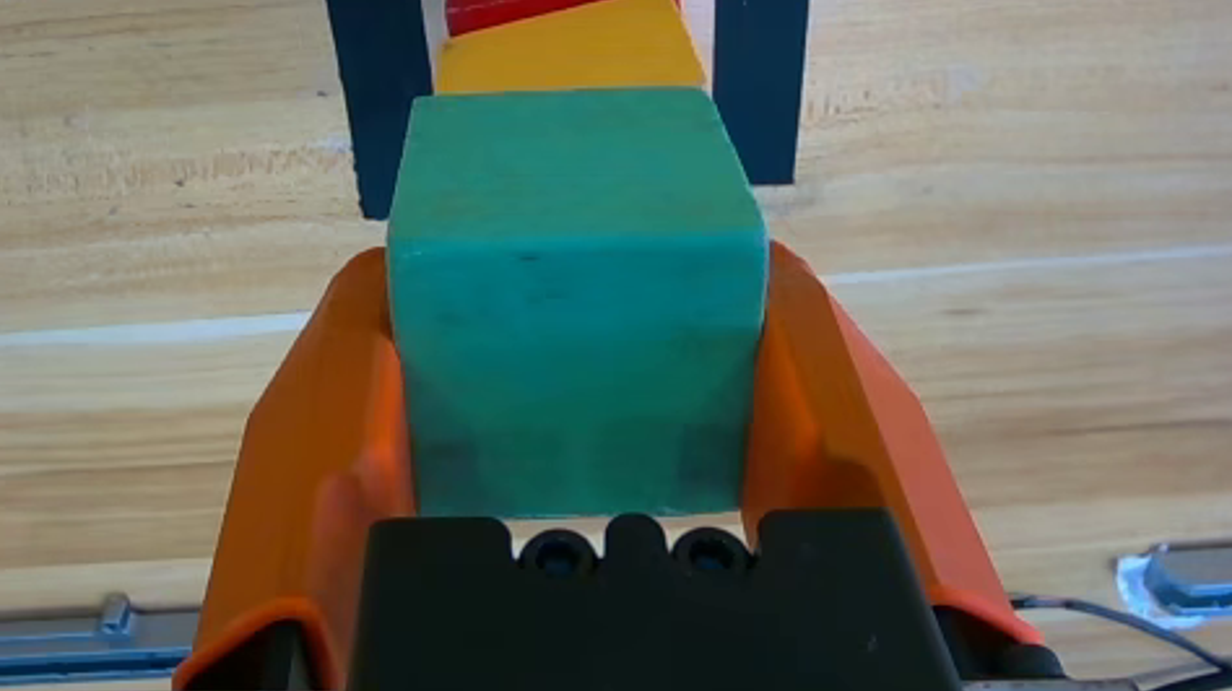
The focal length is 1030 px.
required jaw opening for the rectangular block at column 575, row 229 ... 3.9 cm
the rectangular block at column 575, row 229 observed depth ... 10.7 cm
